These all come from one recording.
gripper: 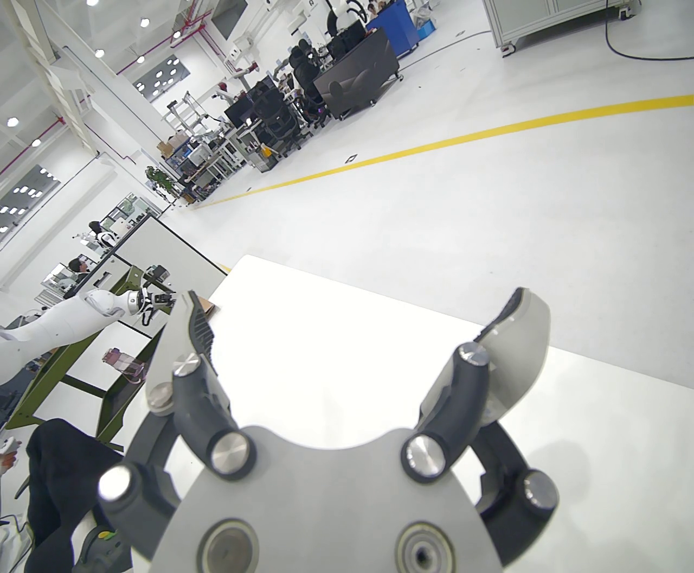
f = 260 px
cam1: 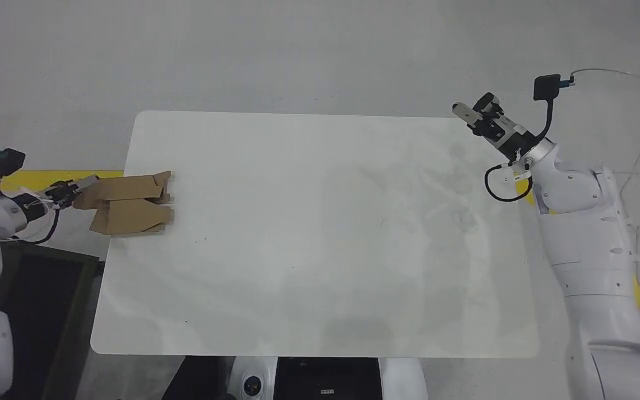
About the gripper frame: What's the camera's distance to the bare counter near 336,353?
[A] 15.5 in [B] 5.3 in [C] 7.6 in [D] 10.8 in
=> [A] 15.5 in
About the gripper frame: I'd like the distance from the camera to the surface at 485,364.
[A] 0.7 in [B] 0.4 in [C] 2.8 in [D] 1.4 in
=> [C] 2.8 in
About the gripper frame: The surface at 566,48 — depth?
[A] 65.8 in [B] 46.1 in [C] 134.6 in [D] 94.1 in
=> [A] 65.8 in
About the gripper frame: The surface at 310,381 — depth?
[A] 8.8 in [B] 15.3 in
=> [B] 15.3 in
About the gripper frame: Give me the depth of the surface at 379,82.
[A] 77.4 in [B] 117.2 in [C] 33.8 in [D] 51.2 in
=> [B] 117.2 in
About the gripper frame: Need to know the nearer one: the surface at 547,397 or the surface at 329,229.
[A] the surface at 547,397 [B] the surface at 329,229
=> [A] the surface at 547,397
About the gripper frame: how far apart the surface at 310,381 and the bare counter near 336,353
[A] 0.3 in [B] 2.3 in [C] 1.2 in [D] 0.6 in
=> [B] 2.3 in
